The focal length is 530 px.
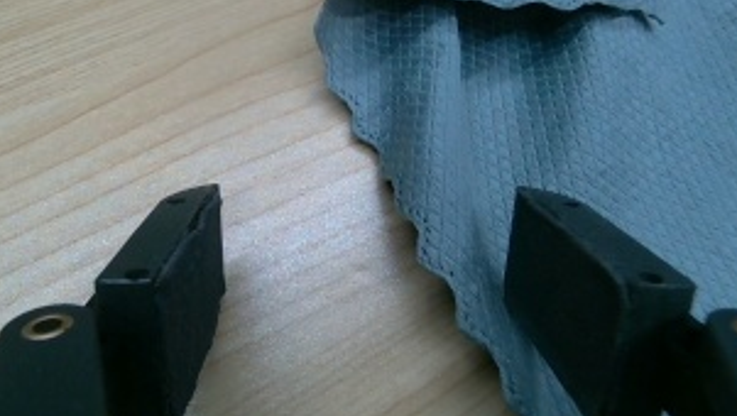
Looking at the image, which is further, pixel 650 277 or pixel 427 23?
pixel 427 23

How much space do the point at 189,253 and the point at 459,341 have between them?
2.15 inches

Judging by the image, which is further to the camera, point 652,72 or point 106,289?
point 652,72

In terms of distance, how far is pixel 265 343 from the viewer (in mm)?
101

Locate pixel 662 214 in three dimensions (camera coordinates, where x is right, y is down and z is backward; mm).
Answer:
(56, 1, -107)

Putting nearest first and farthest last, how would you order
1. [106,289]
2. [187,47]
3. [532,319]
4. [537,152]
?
[106,289], [532,319], [537,152], [187,47]

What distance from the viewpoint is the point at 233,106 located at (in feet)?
0.42

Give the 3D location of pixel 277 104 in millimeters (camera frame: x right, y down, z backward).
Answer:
(-23, -26, -131)

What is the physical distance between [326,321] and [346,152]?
0.04 metres

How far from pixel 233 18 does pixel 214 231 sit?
8.2 cm

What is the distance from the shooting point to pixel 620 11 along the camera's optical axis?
137 millimetres

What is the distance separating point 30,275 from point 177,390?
0.06 metres

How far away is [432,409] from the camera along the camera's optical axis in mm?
99

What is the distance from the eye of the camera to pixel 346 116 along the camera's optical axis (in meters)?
0.13

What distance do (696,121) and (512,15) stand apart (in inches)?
1.89

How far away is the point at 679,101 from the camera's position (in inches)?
4.98

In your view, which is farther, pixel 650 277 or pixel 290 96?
pixel 290 96

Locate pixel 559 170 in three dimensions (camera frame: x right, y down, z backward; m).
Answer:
(0.037, -0.008, -0.109)

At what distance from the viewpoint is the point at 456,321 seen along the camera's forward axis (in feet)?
0.33

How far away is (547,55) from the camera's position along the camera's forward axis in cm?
12.9

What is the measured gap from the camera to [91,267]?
0.345ft

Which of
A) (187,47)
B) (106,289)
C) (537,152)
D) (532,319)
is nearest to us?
(106,289)
